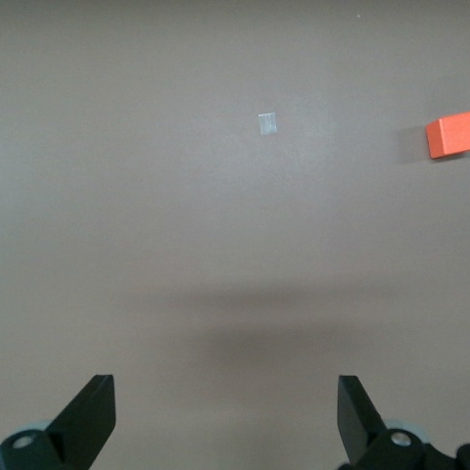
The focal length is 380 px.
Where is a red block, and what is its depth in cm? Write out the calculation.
Pixel: (451, 134)
Edges: (450, 116), (457, 151)
Apparent size = sqrt((457 - 450)**2 + (151 - 116)**2) = 36 px
True size ~ 4.8 cm
Depth = focal length * true size / apparent size = 380 * 4.8 / 36 = 50.7 cm
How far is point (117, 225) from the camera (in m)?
0.59
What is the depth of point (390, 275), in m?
0.56
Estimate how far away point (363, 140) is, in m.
0.55
